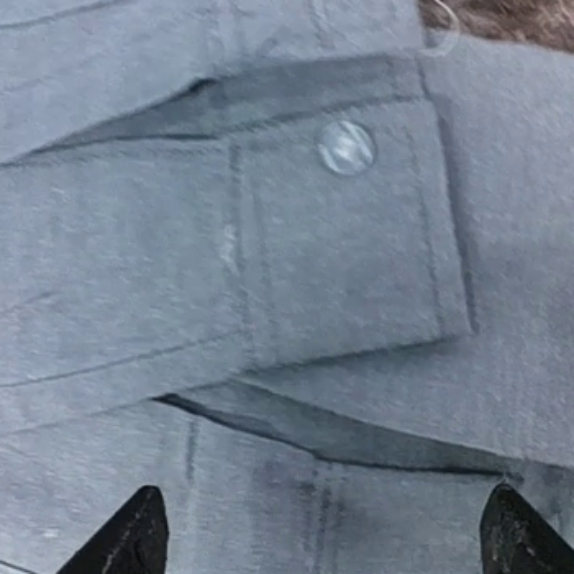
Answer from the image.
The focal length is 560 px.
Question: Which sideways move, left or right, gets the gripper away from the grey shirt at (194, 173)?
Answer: right

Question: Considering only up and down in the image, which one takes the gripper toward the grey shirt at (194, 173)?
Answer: up

